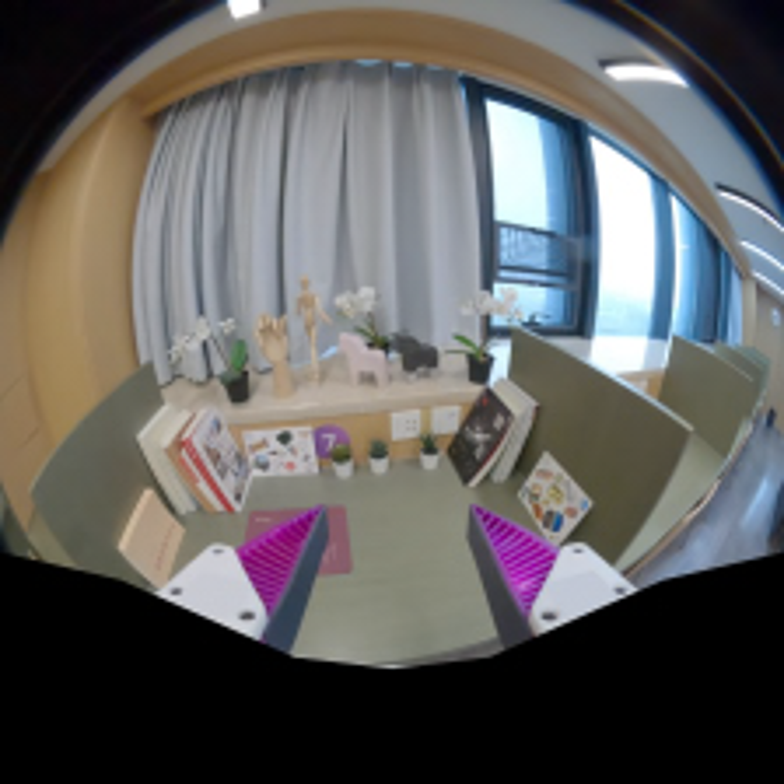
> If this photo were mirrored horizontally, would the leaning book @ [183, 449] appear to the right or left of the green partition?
right
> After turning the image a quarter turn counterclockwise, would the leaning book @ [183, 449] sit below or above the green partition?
below
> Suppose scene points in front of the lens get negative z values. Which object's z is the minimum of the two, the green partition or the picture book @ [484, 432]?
the picture book
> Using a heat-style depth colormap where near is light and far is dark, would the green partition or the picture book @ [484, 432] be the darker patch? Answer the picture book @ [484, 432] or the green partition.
the picture book
